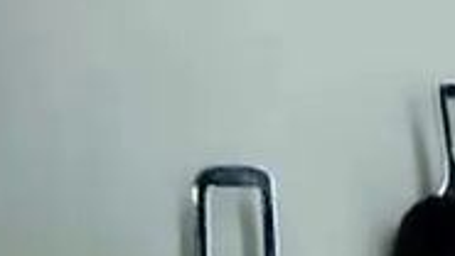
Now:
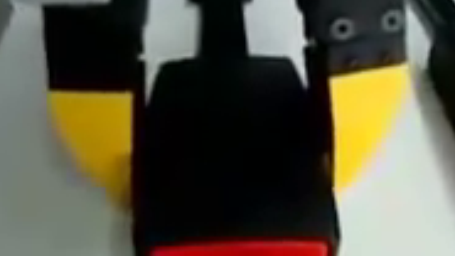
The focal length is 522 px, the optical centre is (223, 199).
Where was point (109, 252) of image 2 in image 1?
out of view
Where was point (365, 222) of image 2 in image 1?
out of view
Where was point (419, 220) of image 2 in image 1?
out of view
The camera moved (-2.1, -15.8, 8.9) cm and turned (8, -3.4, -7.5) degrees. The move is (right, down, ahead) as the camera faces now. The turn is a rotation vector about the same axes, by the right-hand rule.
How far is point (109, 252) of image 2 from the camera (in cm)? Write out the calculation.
Match in image 1: out of view, so can't triangulate
Depth ~ 15.3 cm
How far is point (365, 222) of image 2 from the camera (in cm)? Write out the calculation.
Match in image 1: out of view, so can't triangulate
Depth ~ 15.9 cm
